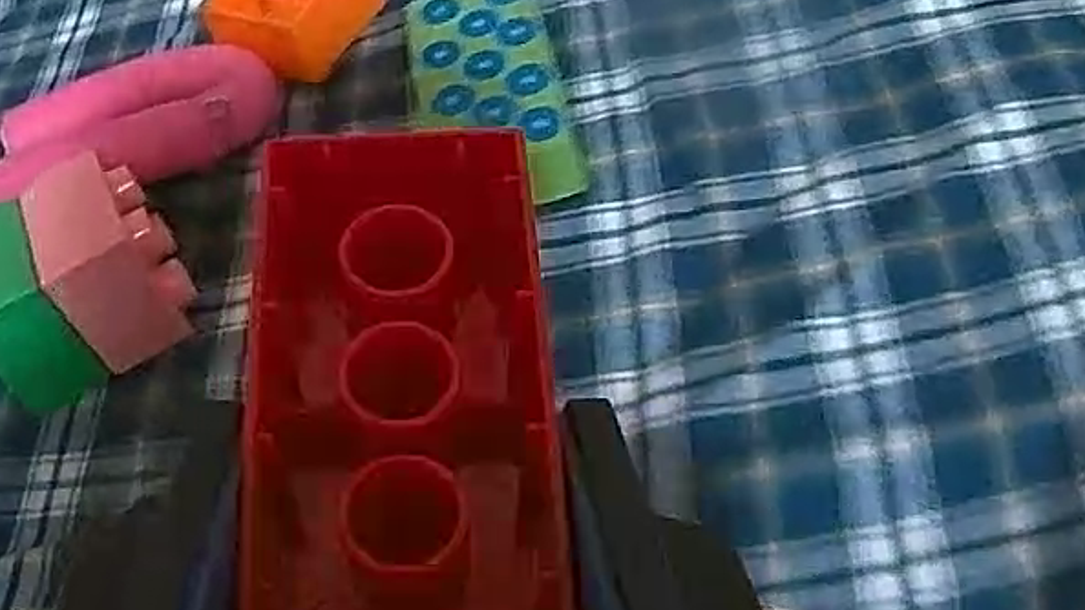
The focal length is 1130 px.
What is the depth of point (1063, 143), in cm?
19.1
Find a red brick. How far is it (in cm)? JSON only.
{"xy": [402, 410], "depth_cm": 11.3}
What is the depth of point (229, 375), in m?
0.21
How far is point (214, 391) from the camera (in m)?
0.21
